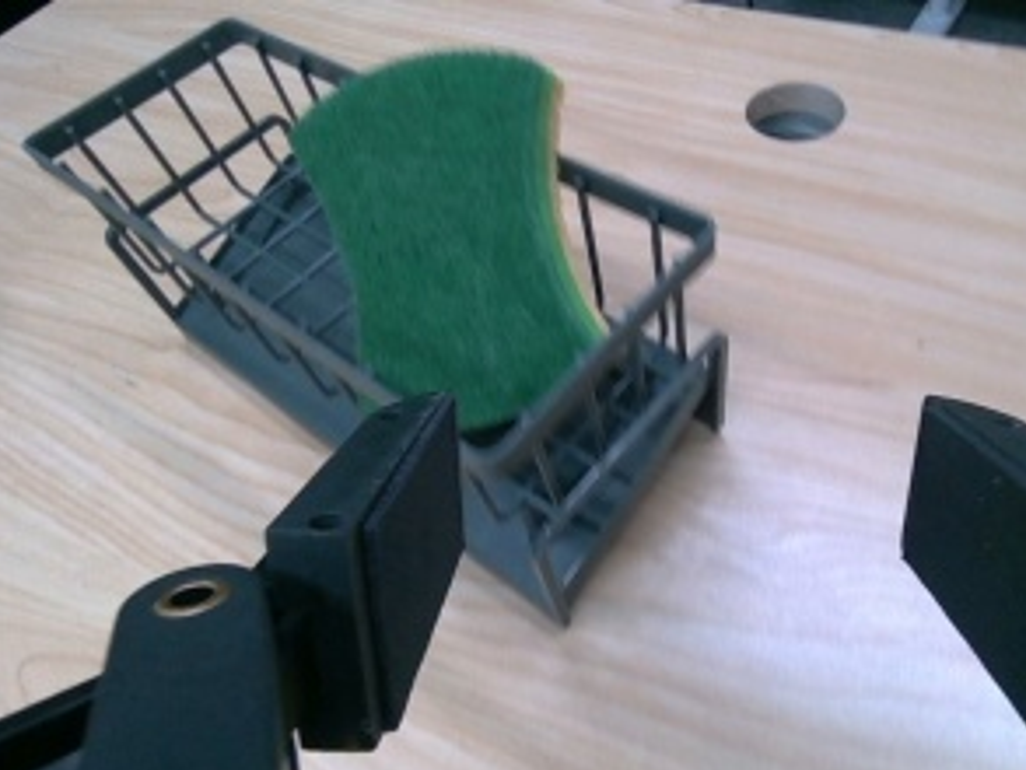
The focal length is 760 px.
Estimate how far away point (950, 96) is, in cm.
37.9
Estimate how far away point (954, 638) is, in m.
0.237
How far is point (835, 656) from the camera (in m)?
0.237
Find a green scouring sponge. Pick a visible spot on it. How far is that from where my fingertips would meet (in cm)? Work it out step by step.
Where the fingertips would meet: pixel (682, 464), depth ≈ 11.2 cm
Green scouring sponge: pixel (425, 148), depth ≈ 20.4 cm
Ahead = object depth − fingertip depth = 20.4 − 11.2 = 9.2 cm
Right of the fingertips ≈ -6.2 cm
Down from the fingertips ≈ -7.9 cm
Total distance = √(ahead² + right² + down²) = √(9.2² + (-6.2)² + (-7.9)²) = 13.6 cm
